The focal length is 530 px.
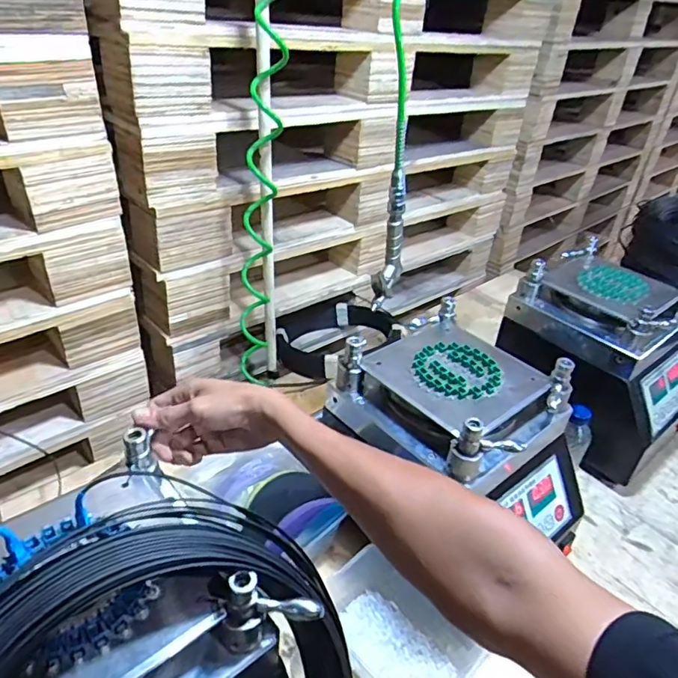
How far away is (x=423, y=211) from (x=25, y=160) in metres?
0.854

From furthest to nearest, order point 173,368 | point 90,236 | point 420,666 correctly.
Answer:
point 173,368 > point 90,236 > point 420,666

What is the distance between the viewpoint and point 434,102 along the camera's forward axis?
1.191 metres

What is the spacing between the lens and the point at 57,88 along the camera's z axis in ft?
2.204

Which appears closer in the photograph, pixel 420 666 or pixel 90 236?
pixel 420 666

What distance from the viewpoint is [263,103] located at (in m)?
0.766

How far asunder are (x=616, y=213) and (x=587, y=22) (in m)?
0.775

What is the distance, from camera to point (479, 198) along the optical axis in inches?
56.08

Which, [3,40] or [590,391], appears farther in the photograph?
[590,391]

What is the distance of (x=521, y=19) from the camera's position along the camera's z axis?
1.179 metres

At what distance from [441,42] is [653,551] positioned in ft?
3.276

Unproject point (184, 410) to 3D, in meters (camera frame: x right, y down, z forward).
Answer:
(-0.146, 0.067, 0.499)

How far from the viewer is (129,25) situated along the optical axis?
27.04 inches

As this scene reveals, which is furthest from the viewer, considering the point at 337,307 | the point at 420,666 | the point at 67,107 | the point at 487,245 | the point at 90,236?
the point at 487,245

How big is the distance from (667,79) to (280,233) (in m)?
1.540

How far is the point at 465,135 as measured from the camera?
4.428 feet

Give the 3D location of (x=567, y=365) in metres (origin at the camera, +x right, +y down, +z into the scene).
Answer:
(0.265, 0.031, 0.615)

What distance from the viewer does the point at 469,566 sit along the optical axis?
1.098 ft

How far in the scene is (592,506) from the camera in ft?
2.754

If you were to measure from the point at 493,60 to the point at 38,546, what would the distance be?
132.1cm

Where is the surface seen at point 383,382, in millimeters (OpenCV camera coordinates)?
(52, 50, 614)

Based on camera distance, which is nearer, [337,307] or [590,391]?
[590,391]

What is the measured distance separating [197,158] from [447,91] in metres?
0.646
